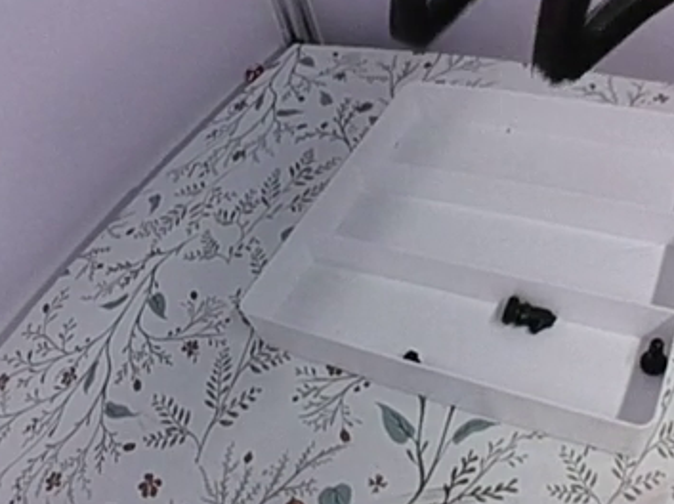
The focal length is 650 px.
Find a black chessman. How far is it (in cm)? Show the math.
Location: (526, 315)
Edge pixels: (504, 307), (548, 326)
Apparent size = √((548 − 504)² + (326 − 307)²) = 48 px
True size ≈ 3.0 cm
Depth = focal length × true size / apparent size = 650 × 3.0 / 48 = 40.6 cm
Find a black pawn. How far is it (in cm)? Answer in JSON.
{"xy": [650, 365], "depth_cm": 34.8}
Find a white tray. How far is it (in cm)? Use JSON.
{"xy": [480, 197], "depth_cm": 48.2}
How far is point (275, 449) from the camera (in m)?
0.379
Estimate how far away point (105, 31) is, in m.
0.562
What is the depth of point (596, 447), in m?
0.329
